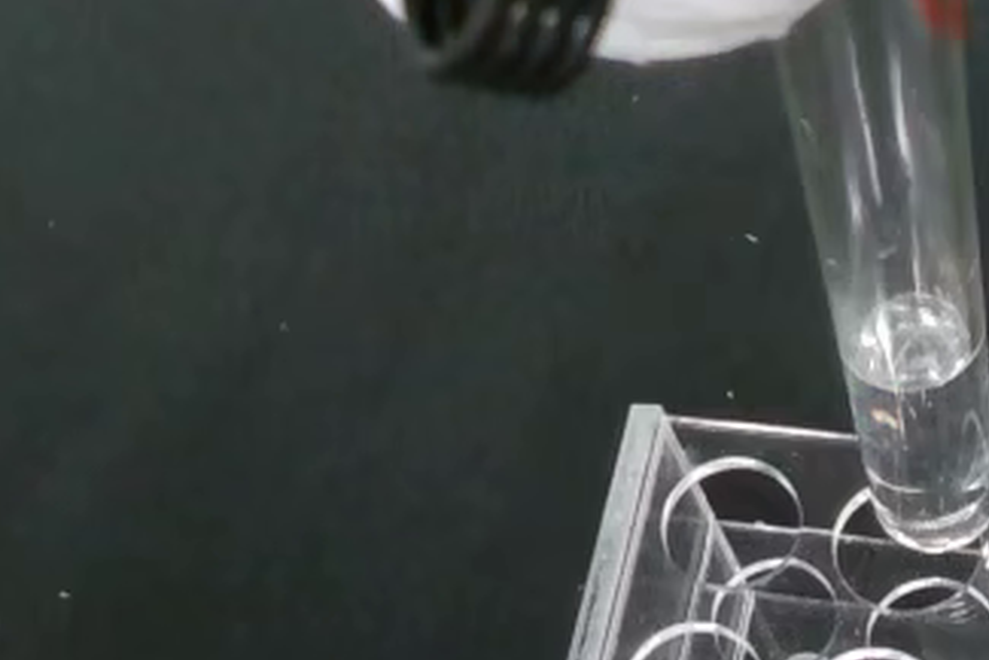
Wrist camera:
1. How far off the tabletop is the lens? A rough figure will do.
293 millimeters.
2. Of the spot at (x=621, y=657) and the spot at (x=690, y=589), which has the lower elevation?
The spot at (x=690, y=589).
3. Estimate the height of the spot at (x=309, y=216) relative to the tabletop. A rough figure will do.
0 millimeters.
